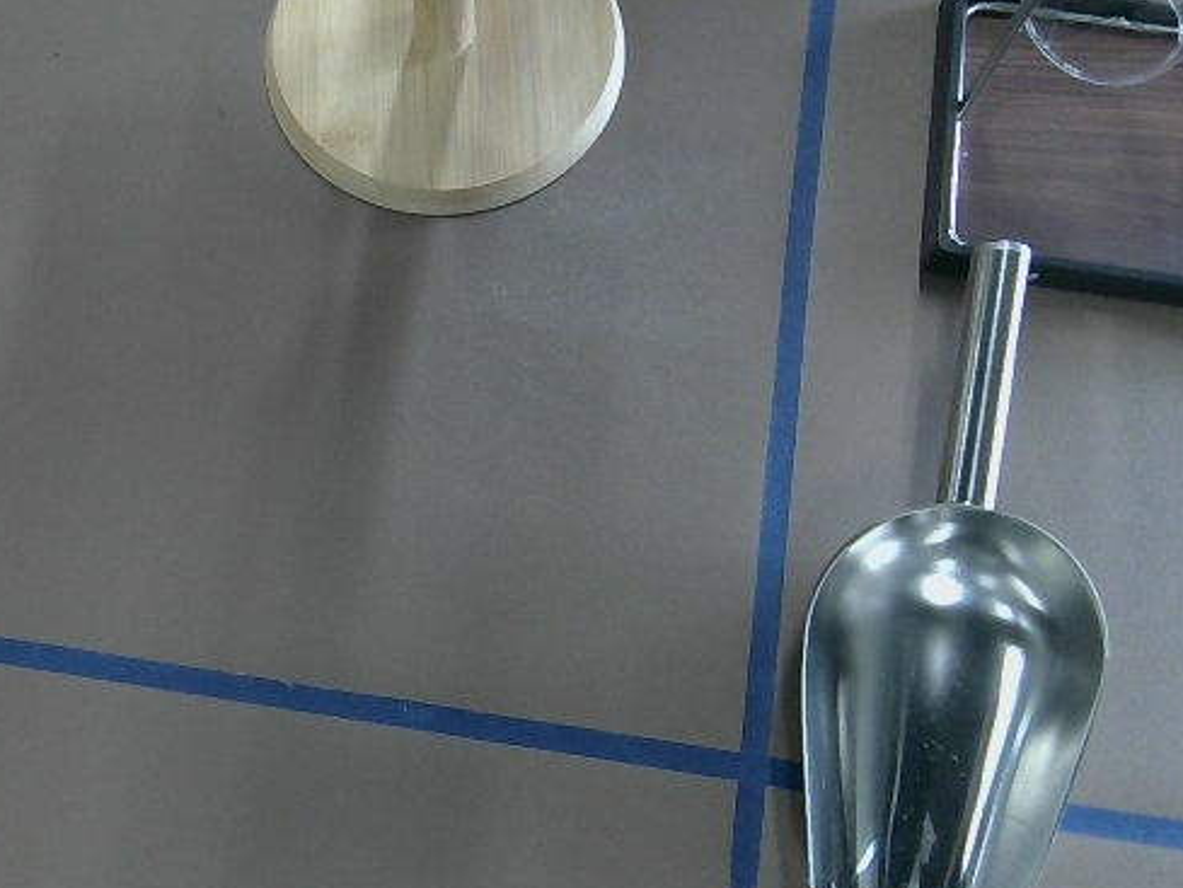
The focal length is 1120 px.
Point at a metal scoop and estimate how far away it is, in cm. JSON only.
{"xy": [954, 644], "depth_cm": 37.4}
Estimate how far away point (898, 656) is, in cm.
37.8
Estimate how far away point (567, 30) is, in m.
0.469
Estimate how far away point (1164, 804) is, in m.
0.393
